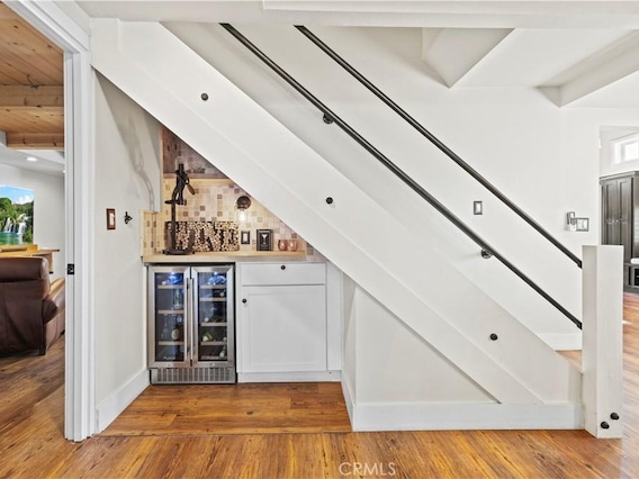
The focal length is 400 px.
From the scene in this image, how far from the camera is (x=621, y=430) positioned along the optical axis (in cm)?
228

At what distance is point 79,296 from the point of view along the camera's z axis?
217 centimetres

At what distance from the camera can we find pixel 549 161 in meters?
3.71

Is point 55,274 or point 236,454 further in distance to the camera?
point 55,274

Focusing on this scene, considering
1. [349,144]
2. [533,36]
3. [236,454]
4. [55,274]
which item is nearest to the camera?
[236,454]

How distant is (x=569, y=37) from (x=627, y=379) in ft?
8.26

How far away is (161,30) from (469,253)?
9.70ft

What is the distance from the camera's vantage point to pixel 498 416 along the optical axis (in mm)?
2371

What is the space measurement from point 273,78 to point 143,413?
273 cm

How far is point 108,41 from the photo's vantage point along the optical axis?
224 centimetres

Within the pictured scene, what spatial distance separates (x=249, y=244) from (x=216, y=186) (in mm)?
608

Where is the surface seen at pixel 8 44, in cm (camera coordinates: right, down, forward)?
(-223, -140, 277)

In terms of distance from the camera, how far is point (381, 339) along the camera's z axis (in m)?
2.36

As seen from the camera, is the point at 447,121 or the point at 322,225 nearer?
the point at 322,225

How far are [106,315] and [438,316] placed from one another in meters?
1.99

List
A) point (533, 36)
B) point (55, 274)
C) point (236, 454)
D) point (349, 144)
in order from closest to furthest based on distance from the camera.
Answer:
point (236, 454) < point (533, 36) < point (349, 144) < point (55, 274)

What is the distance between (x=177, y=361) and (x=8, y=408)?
108 cm

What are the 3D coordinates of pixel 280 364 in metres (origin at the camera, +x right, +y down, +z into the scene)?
(-0.30, 0.96, 3.03)

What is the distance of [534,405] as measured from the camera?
93.7 inches

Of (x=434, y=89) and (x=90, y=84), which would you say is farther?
(x=434, y=89)

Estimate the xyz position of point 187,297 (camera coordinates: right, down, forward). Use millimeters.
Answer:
(-1017, 445, 3019)

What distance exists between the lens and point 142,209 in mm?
3000

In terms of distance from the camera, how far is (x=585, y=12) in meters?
2.22
